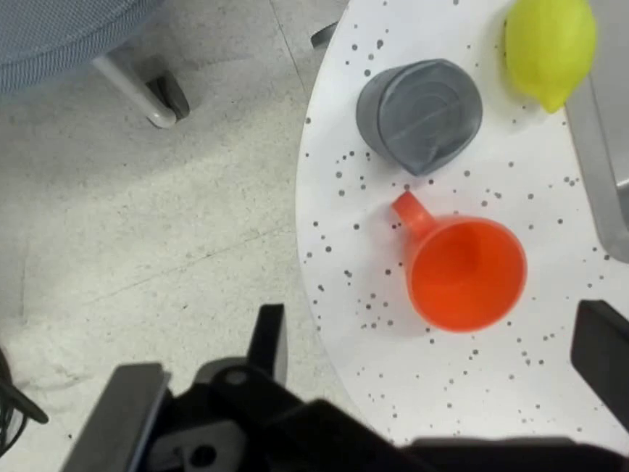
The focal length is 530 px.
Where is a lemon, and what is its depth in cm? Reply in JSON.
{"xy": [549, 46], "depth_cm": 22.7}
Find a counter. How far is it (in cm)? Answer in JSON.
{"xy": [495, 385], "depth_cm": 31.4}
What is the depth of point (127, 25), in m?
0.371
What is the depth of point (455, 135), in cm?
23.5
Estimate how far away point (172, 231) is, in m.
0.830
